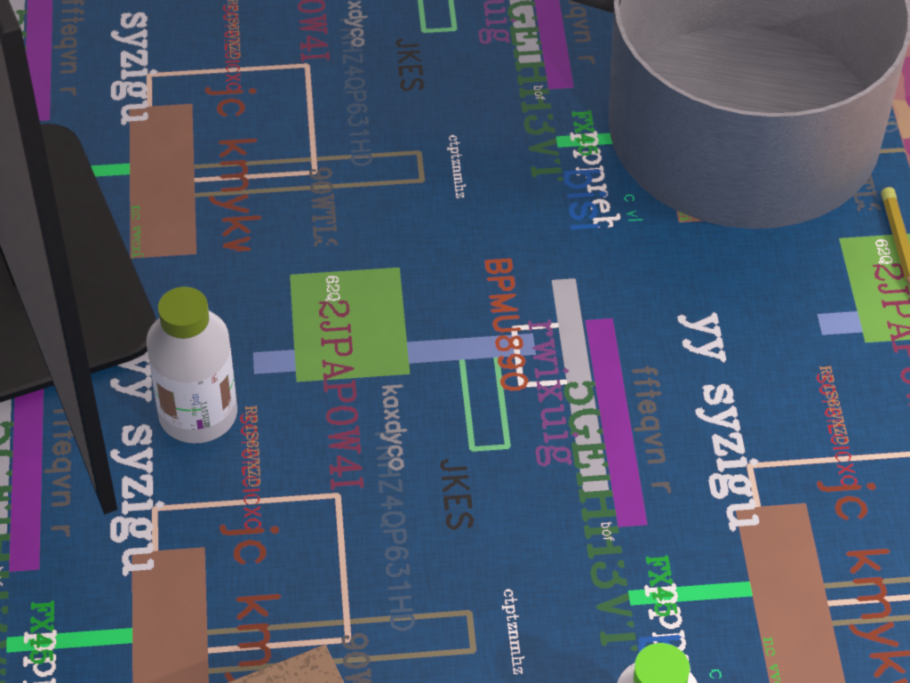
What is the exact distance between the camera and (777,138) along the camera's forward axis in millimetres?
1495

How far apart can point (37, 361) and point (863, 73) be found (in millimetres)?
620

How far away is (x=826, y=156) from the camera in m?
1.523

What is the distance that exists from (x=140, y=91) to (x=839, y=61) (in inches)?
19.92

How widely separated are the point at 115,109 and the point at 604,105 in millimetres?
350

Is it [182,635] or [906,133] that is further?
[906,133]

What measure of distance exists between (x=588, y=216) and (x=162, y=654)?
17.16 inches

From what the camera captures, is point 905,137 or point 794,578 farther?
point 905,137

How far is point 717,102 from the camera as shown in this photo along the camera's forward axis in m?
1.637

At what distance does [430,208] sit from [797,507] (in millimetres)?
337

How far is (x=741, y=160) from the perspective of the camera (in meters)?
1.515

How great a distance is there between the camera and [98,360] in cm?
148.6

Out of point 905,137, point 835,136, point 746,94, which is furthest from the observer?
point 905,137

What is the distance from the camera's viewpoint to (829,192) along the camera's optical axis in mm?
1560

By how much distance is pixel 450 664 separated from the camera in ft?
4.468

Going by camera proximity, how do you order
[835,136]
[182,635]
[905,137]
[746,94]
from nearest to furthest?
[182,635], [835,136], [746,94], [905,137]

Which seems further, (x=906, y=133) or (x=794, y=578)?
(x=906, y=133)

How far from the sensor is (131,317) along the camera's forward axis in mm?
1507

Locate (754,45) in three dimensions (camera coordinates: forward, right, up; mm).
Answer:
(1672, 219, 216)

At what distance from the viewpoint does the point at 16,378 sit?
1.476m

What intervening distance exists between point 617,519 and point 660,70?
387 millimetres

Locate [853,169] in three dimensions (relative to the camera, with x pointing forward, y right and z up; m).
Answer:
(1.558, 0.271, 0.117)

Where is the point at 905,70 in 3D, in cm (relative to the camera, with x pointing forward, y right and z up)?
(289.3, 56.9, 34.2)
